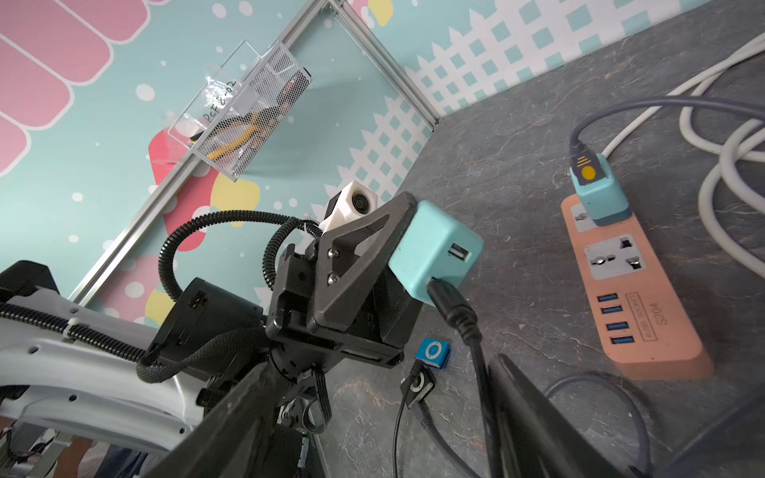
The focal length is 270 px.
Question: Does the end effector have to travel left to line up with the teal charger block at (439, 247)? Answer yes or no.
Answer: no

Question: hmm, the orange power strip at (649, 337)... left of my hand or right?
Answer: right

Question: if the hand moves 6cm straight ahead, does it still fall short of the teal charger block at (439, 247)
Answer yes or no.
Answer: no

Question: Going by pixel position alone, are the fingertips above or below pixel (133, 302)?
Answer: below

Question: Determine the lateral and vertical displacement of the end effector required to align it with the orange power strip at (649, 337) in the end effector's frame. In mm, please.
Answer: right: 182mm, down: 51mm

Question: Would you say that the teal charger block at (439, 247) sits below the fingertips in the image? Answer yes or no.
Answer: no

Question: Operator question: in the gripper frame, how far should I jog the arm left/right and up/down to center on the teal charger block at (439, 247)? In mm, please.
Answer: right: 28mm, up: 27mm

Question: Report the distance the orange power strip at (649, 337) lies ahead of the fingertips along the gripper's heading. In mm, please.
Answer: 69mm

